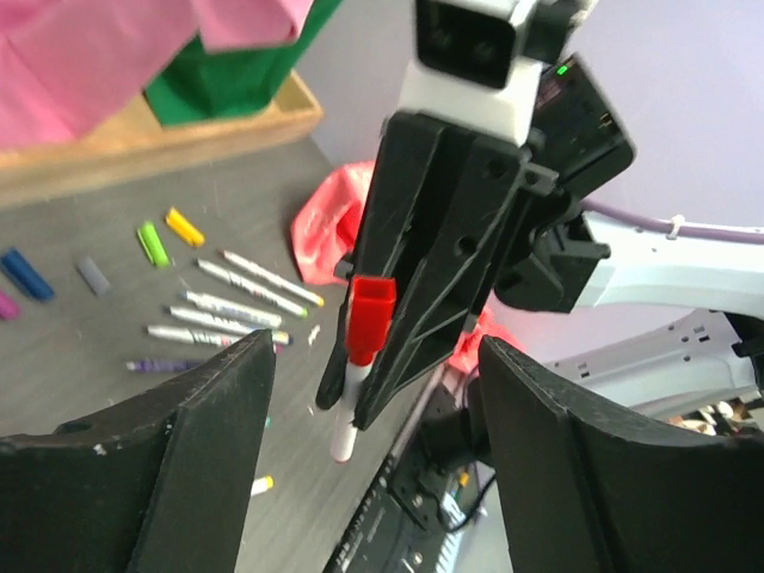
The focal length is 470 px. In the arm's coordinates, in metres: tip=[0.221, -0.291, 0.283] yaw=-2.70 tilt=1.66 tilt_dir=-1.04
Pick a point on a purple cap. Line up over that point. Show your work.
Purple cap: at (8, 309)
Spot straight below the gripper: (375, 341)
Error right in the image ≈ -0.104 m
Error up in the image ≈ 0.117 m
Image right, in the arm's axes = (cos(yaw), sin(yaw)) = (cos(-2.70), sin(-2.70)) = (-0.904, -0.427)
Image up, in the arm's axes = (-sin(yaw), cos(yaw)) = (0.427, -0.904)
Move = error right × image right + error up × image up = -0.104 × (-0.904, -0.427) + 0.117 × (0.427, -0.904) = (0.144, -0.061) m
Goal = tip + move = (0.221, -0.291) + (0.144, -0.061) = (0.365, -0.352) m
Length of the move = √(0.144² + (-0.061)²) = 0.156 m
Lined up before the move (within 0.02 m)? 0.156 ≥ 0.02, so no
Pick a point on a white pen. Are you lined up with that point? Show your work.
White pen: at (234, 279)
Spot straight below the gripper: (375, 341)
Error right in the image ≈ 0.033 m, after correcting for the viewing angle (in raw pixels, the point is left of the landing spot)
Error up in the image ≈ 0.251 m
Image right, in the arm's axes = (cos(yaw), sin(yaw)) = (cos(-2.70), sin(-2.70)) = (-0.904, -0.427)
Image up, in the arm's axes = (-sin(yaw), cos(yaw)) = (0.427, -0.904)
Move = error right × image right + error up × image up = 0.033 × (-0.904, -0.427) + 0.251 × (0.427, -0.904) = (0.077, -0.241) m
Goal = tip + move = (0.221, -0.291) + (0.077, -0.241) = (0.298, -0.532) m
Length of the move = √(0.077² + (-0.241)²) = 0.253 m
Lined up (within 0.02 m)? 0.253 ≥ 0.02, so no
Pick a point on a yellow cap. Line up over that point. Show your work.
Yellow cap: at (176, 221)
Spot straight below the gripper: (375, 341)
Error right in the image ≈ -0.042 m
Error up in the image ≈ 0.273 m
Image right, in the arm's axes = (cos(yaw), sin(yaw)) = (cos(-2.70), sin(-2.70)) = (-0.904, -0.427)
Image up, in the arm's axes = (-sin(yaw), cos(yaw)) = (0.427, -0.904)
Move = error right × image right + error up × image up = -0.042 × (-0.904, -0.427) + 0.273 × (0.427, -0.904) = (0.155, -0.229) m
Goal = tip + move = (0.221, -0.291) + (0.155, -0.229) = (0.376, -0.520) m
Length of the move = √(0.155² + (-0.229)²) = 0.277 m
Lined up before the move (within 0.02 m)? 0.277 ≥ 0.02, so no
